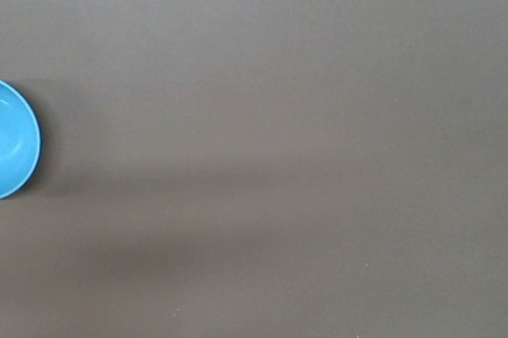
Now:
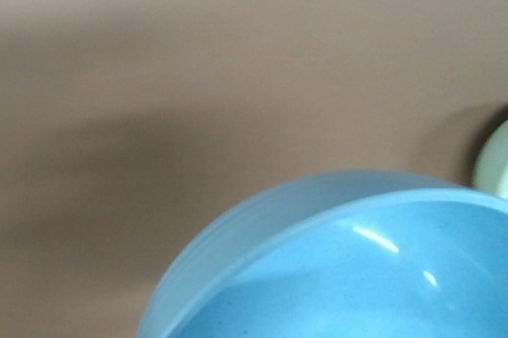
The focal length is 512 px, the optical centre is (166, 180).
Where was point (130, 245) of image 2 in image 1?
[146, 170]
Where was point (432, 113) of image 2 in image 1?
[379, 106]
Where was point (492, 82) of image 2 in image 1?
[429, 88]
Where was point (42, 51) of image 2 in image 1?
[104, 29]
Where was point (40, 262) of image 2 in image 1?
[84, 171]
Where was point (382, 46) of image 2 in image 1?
[335, 51]
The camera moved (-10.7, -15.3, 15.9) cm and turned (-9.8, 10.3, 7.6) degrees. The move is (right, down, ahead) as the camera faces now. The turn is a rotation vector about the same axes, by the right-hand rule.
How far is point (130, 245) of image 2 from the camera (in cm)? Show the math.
Same point in image 1: (146, 170)
Lens distortion: small
Without the rotation = (146, 170) rotated by (9.8, -10.3, -7.6) degrees = (44, 89)
Disparity in y = 89 - 245 = -156 px
Pixels from centre = 89 - 180 = -91 px
Depth = (focal length * move down - pixels from centre * move ahead) / disparity = (512 * (-15.3) - (-91) * 15.9) / (-156) = (-7833.6 - (-1446.9)) / (-156) = -6386.7 / (-156) = 40.9 cm
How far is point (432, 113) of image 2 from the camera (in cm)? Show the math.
Same point in image 1: (379, 106)
Lens distortion: small
Without the rotation = (379, 106) rotated by (9.8, -10.3, -7.6) degrees = (267, -2)
Disparity in x = 267 - 432 = -165 px
Pixels from centre = 267 - 166 = 101 px
Depth = (focal length * move right - pixels from centre * move ahead) / disparity = (512 * (-10.7) - 101 * 15.9) / (-165) = (-5478.4 - 1605.9) / (-165) = -7084.3 / (-165) = 42.9 cm
